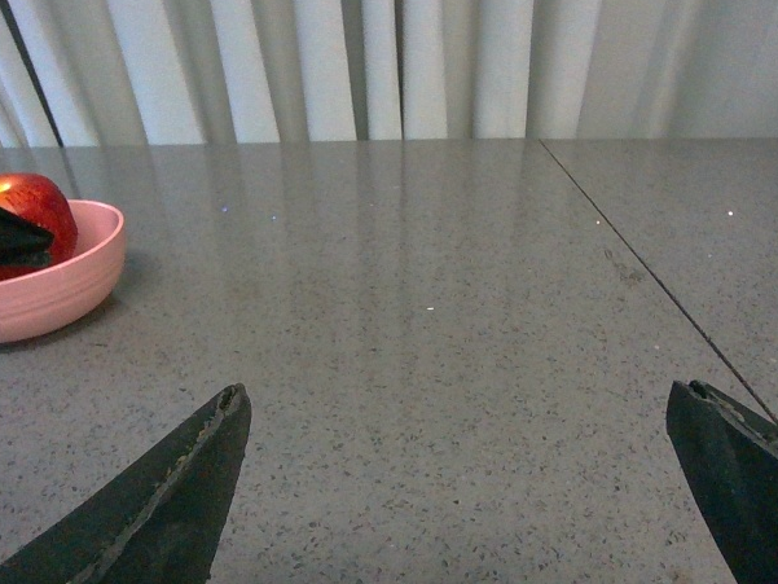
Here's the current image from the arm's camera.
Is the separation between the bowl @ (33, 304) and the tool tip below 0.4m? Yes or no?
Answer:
Yes
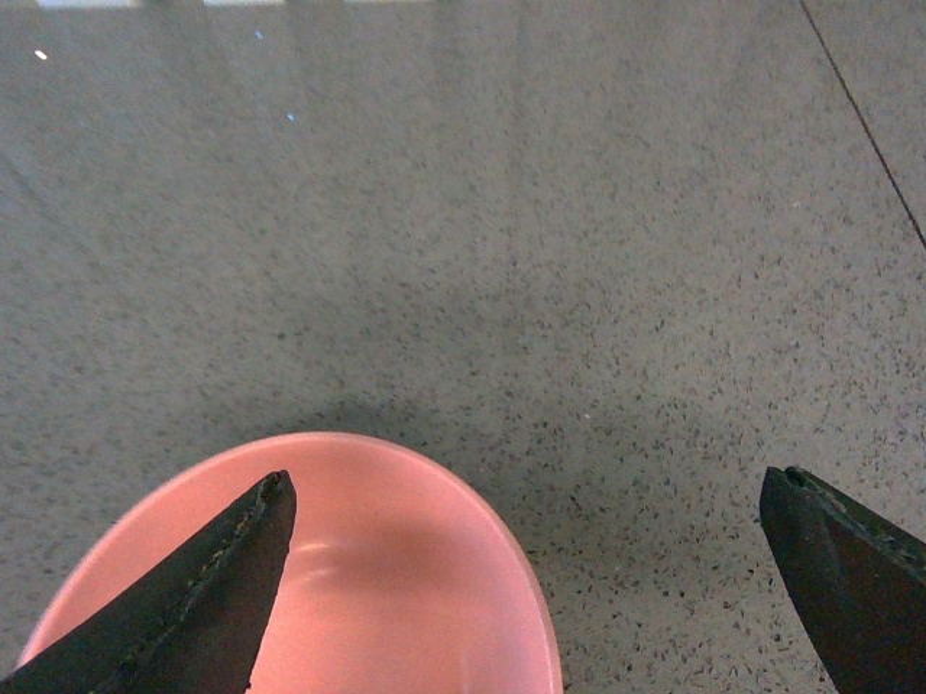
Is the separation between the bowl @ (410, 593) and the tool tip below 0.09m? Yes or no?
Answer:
No
